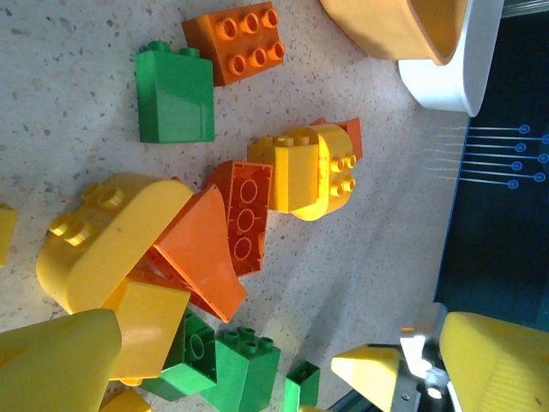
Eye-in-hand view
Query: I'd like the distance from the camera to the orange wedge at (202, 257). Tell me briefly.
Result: Its depth is about 0.151 m.
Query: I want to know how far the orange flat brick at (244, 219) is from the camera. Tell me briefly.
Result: Around 0.186 m.
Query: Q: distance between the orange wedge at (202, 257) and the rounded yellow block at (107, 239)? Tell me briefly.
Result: The distance is about 0.044 m.
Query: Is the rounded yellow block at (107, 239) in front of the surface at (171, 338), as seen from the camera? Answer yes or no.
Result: yes
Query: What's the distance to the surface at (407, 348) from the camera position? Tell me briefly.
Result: Looks like 0.212 m.
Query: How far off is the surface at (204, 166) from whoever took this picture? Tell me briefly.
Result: Around 0.183 m.
